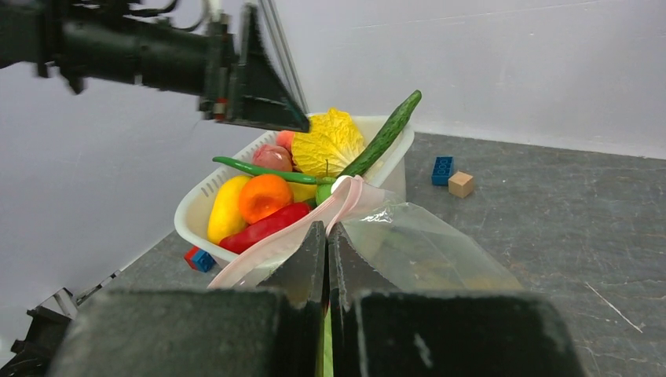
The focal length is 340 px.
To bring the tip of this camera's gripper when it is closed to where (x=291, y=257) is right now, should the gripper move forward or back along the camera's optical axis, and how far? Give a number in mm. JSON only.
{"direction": "back", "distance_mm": 49}

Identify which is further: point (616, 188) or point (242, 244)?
point (616, 188)

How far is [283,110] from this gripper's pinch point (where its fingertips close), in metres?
0.20

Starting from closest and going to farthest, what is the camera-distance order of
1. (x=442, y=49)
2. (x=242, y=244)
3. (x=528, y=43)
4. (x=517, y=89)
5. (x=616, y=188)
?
(x=242, y=244), (x=616, y=188), (x=528, y=43), (x=517, y=89), (x=442, y=49)

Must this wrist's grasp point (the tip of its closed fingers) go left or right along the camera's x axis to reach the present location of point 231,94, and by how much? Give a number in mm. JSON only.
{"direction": "left", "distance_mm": 83}

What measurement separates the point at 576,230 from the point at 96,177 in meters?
0.84

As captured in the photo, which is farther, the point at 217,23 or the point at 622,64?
the point at 622,64

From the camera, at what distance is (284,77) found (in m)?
0.97

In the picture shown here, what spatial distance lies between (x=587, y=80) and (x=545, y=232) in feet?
0.92

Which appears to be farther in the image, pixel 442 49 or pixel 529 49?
pixel 442 49

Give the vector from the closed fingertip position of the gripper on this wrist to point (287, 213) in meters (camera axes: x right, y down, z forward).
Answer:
(-0.058, 0.016, 0.317)

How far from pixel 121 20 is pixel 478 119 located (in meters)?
0.65

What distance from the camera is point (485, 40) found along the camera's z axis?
61.5 cm

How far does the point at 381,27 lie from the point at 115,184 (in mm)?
651

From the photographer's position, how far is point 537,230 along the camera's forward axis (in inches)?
19.08

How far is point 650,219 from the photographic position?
1.481 ft

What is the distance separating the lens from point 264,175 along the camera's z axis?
1.673 ft

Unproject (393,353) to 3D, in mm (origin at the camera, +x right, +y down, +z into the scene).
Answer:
(6, 15, 30)

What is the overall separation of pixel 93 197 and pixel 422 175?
657 mm

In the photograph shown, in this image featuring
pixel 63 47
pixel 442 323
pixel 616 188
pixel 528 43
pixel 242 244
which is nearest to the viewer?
pixel 442 323

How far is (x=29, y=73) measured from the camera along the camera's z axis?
22.27 inches

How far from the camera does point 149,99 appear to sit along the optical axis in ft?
2.34

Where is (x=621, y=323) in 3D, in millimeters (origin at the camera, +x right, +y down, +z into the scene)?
(312, 144, 362)

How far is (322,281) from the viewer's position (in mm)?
88

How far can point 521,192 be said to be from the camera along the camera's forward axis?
0.55 metres

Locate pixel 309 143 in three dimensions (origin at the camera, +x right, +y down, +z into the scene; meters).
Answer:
(-0.036, -0.076, 0.556)

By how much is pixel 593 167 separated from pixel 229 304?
0.69 metres
